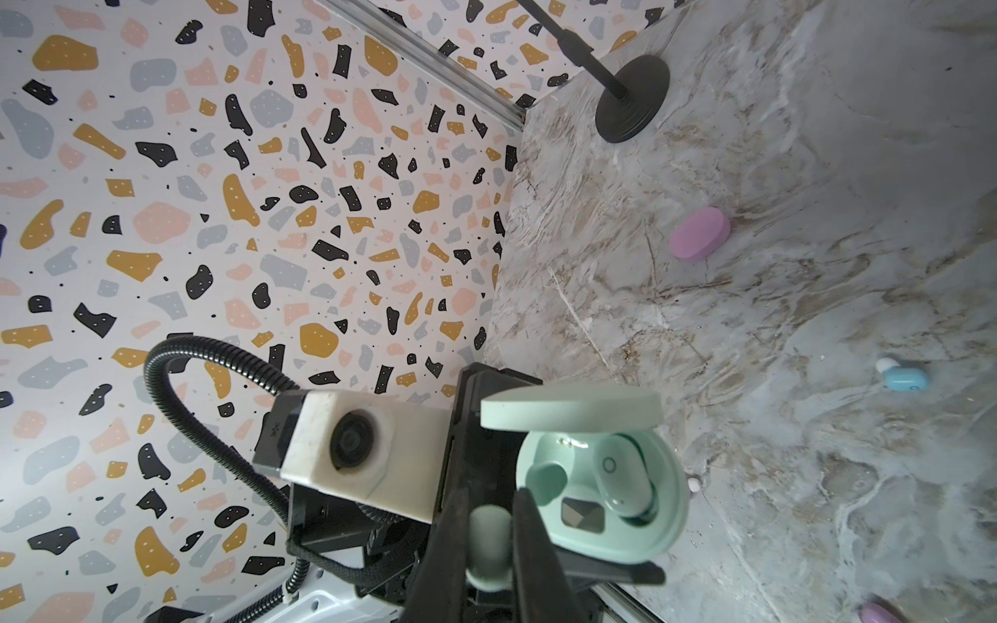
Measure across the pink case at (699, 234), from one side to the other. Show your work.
Actual size ≈ 4.3 cm
Opposite edges: (686, 219), (712, 250)
Size in pixels = √((712 - 686)² + (250 - 219)²) = 40 px
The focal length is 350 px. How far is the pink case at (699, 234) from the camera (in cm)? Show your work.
Depth = focal length · actual size / size in pixels = 350 · 4.3 / 40 = 37.6 cm
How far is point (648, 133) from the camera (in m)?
0.49
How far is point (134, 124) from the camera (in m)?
0.48
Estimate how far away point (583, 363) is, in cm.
50.1
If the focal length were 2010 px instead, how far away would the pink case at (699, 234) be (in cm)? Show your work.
Depth = focal length · actual size / size in pixels = 2010 · 4.3 / 40 = 216.1 cm
